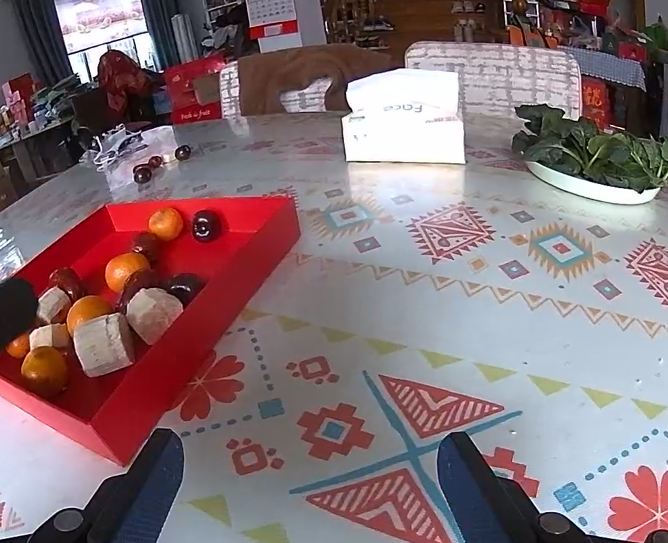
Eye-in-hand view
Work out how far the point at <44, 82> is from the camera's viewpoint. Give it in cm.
417.1 centimeters
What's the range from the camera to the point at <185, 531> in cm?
14.5 centimeters
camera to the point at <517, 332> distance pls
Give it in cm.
22.5 centimeters
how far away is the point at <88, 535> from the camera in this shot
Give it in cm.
5.8 centimeters
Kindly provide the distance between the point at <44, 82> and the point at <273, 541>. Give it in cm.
610.9 centimeters
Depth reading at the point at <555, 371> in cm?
19.7 centimeters
